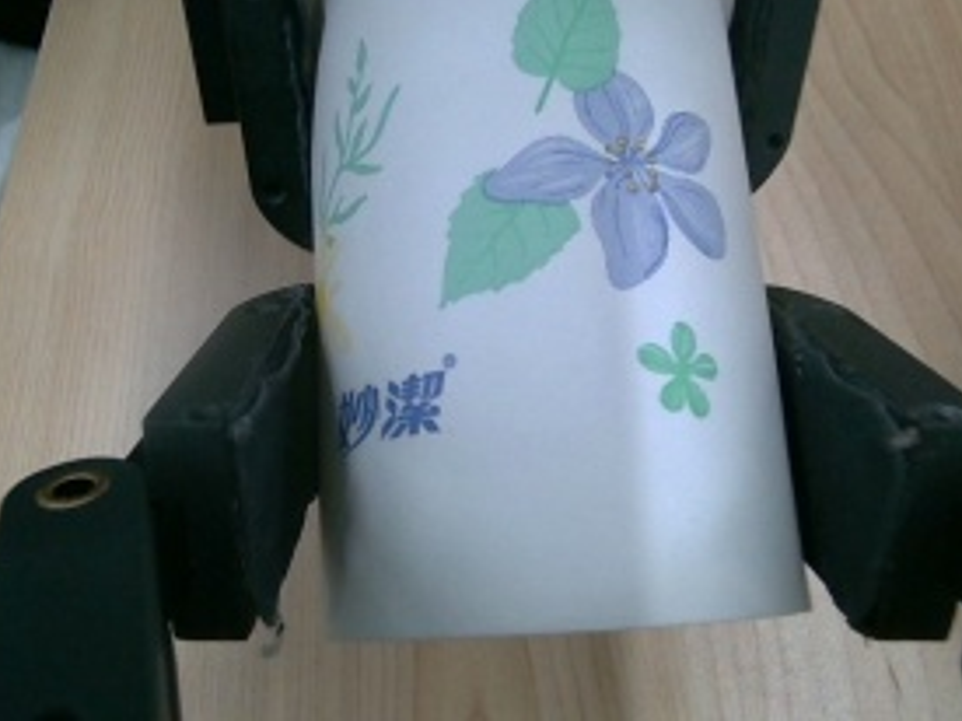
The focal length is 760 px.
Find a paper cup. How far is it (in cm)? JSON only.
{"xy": [557, 488], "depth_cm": 6.2}
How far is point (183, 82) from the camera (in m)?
0.232
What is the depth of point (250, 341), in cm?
7.7
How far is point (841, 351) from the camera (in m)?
0.076
